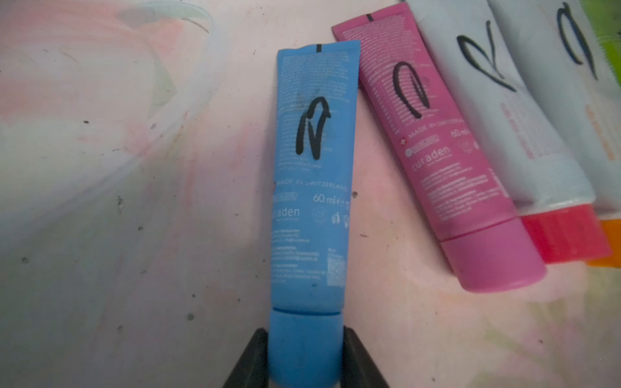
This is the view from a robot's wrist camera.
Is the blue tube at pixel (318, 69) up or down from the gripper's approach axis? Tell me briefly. You'd move up.
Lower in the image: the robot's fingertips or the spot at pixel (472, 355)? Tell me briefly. The spot at pixel (472, 355) is lower in the image.
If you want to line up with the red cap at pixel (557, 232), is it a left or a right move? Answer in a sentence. Aligning the TCP with the red cap at pixel (557, 232) requires a shift to the right.
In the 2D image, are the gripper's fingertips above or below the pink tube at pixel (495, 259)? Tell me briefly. The gripper's fingertips appear below the pink tube at pixel (495, 259) in the 2D image.
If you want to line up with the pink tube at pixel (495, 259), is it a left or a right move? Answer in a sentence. Aligning the TCP with the pink tube at pixel (495, 259) requires a shift to the right.
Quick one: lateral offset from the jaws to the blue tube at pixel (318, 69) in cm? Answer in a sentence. Measured sideways from the fingers, the position of the blue tube at pixel (318, 69) is 0.6 cm right.
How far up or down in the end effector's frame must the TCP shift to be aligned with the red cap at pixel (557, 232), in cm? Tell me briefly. Move 4.2 cm up.
